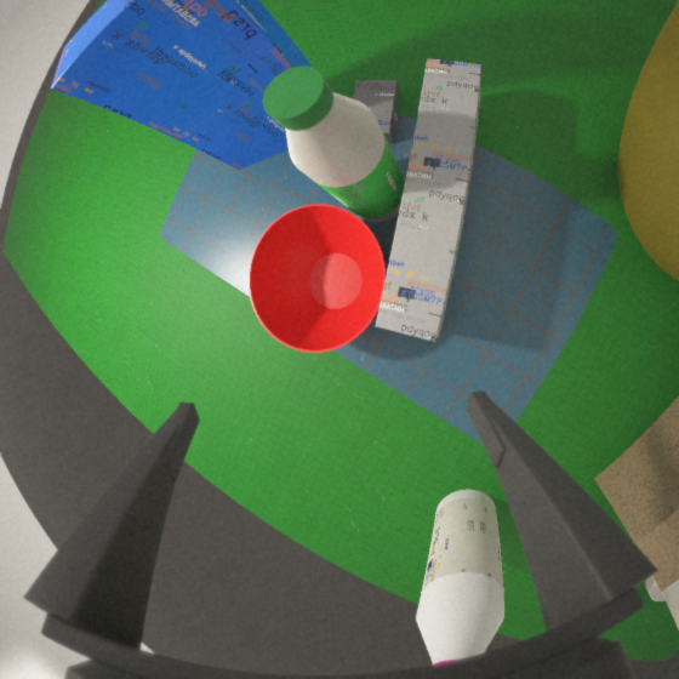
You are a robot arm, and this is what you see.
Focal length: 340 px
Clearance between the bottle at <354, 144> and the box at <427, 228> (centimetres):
1.1
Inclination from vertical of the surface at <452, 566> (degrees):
0
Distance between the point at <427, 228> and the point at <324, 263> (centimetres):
12.0
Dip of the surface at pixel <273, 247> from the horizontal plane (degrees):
70
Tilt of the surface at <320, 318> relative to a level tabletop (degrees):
47
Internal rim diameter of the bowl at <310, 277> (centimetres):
10.8
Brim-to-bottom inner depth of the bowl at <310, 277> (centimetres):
5.2
